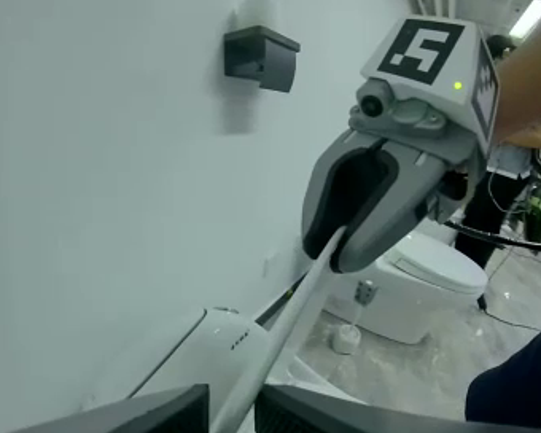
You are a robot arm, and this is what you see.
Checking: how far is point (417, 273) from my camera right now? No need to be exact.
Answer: approximately 92 cm
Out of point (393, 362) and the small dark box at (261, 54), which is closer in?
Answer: the small dark box at (261, 54)
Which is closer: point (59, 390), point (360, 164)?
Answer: point (360, 164)
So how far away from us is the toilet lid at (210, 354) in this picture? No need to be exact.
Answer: approximately 32 cm
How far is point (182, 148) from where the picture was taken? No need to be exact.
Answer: approximately 52 cm
